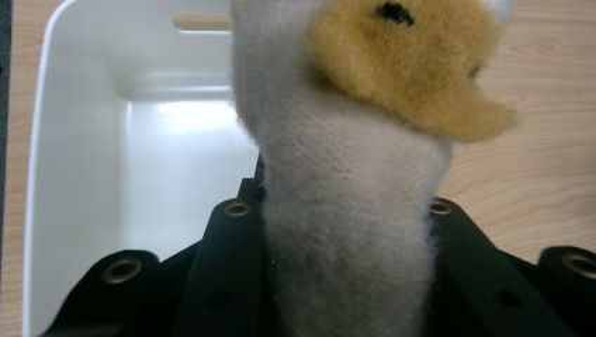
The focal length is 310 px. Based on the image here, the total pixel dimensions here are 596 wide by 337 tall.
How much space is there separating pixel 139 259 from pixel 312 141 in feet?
0.14

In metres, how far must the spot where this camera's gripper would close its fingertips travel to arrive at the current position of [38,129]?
0.16

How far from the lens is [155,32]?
23.8cm

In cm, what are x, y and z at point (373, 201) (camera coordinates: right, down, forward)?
(1.6, 0.7, 6.5)

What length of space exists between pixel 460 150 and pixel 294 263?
311mm

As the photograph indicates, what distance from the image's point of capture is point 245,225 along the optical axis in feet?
0.24

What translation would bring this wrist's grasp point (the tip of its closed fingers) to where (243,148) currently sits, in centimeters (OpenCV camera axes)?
(-5.4, -1.4, 16.8)

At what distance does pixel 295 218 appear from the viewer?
69mm

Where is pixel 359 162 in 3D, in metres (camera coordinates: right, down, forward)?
(0.013, -0.001, 0.065)

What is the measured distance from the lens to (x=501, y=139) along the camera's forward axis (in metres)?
0.34

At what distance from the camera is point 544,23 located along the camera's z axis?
0.38m

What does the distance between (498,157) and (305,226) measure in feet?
1.12

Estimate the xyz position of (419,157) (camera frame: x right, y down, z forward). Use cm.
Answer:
(2.6, -0.2, 6.6)

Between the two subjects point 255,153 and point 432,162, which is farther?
point 255,153

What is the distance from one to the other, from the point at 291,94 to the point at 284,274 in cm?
4.0

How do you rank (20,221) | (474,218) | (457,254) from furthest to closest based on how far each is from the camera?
(474,218)
(20,221)
(457,254)

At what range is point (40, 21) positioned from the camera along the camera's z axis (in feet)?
0.84

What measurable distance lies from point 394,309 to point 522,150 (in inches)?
14.31

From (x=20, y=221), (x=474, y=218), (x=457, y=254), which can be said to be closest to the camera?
(x=457, y=254)

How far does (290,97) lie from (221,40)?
21.4 centimetres

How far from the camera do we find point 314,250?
6.6 cm

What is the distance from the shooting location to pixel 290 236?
0.225ft

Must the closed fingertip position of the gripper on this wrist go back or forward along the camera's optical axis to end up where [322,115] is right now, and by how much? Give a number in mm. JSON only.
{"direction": "back", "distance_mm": 42}

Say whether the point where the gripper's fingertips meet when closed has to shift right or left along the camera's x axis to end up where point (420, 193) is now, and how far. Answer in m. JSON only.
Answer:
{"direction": "right", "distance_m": 0.023}

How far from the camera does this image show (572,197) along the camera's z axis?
0.34 m

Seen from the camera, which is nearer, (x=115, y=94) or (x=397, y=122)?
(x=397, y=122)

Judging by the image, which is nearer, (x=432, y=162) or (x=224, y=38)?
(x=432, y=162)
